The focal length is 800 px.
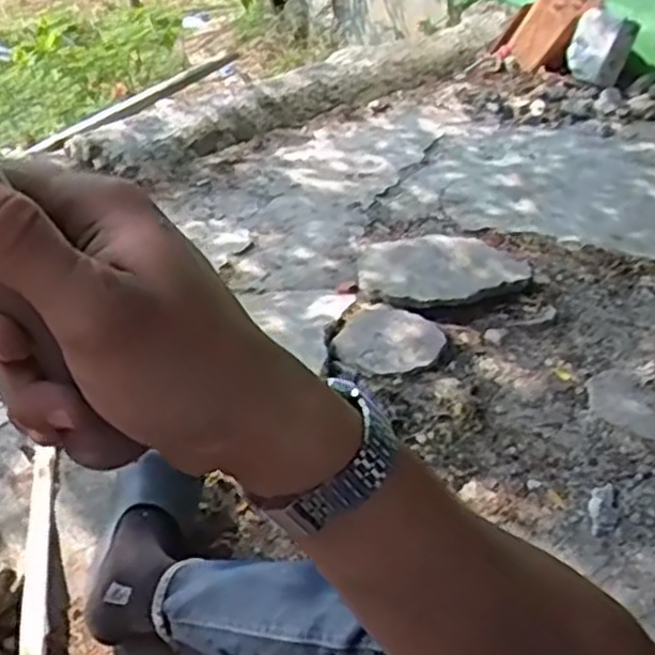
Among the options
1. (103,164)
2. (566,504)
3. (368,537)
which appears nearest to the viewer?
(368,537)

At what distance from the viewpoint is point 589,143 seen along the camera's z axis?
2.539 m

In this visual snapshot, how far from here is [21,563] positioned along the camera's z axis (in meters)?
1.029

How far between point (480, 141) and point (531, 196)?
17.68 inches

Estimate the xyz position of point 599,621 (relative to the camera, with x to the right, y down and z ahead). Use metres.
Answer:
(0.127, 0.137, 0.367)

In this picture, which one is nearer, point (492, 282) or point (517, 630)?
point (517, 630)

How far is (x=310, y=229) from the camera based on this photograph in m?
1.936

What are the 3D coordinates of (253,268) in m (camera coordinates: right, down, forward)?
(-0.161, -0.129, 1.751)

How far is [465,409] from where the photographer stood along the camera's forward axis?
1384 millimetres

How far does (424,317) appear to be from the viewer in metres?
1.562

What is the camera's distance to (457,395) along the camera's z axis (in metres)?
1.413

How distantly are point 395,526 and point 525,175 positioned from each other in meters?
2.037

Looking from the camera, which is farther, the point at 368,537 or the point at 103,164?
the point at 103,164

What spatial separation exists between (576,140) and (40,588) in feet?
7.128

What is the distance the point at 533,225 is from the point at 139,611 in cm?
141.3

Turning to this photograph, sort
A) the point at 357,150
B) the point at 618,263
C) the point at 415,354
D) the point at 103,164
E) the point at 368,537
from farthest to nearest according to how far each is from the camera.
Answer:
the point at 357,150 > the point at 103,164 > the point at 618,263 > the point at 415,354 > the point at 368,537

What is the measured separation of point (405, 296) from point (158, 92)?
1.342 meters

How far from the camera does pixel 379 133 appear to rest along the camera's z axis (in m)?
2.447

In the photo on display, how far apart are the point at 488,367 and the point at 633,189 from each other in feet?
3.234

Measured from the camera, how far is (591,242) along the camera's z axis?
1.940 m

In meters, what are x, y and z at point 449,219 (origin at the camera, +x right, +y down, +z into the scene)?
(0.303, -0.268, 1.973)

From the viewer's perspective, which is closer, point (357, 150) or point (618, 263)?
point (618, 263)

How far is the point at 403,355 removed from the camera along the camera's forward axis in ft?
4.790
